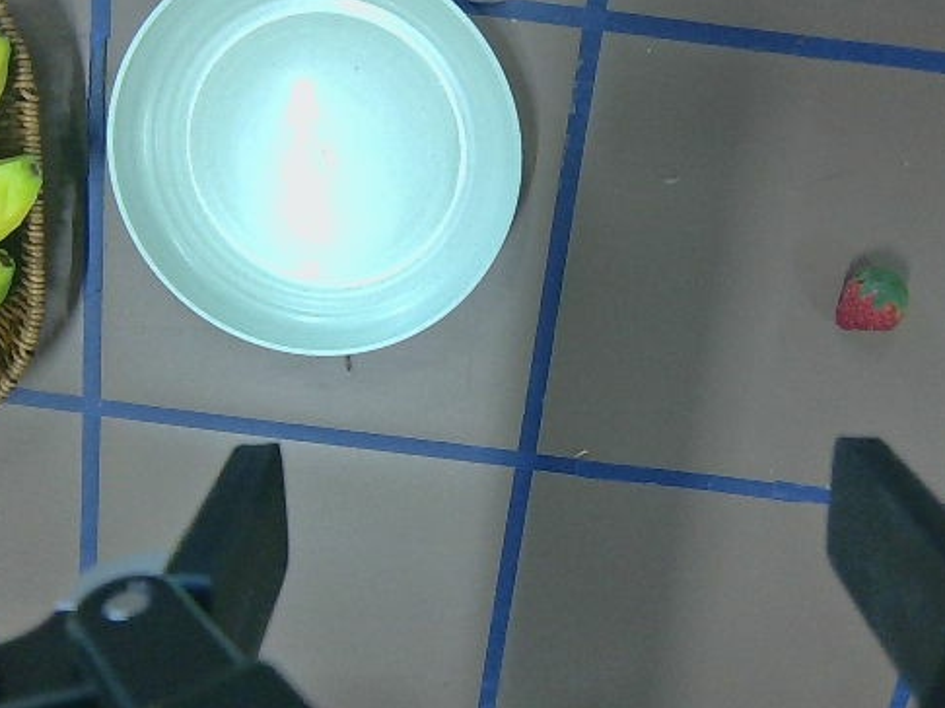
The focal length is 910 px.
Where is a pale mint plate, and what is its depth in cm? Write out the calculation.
Pixel: (315, 141)
Edges: (165, 0), (463, 298)
Size in pixels = √((463 − 165)² + (298 − 0)²) = 421 px
Actual size ≈ 19.5 cm
Distance = focal length × actual size ÷ size in pixels = 910 × 19.5 ÷ 421 = 42.1 cm
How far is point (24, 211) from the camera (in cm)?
40.9
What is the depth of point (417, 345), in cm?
47.9
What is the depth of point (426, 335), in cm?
47.7
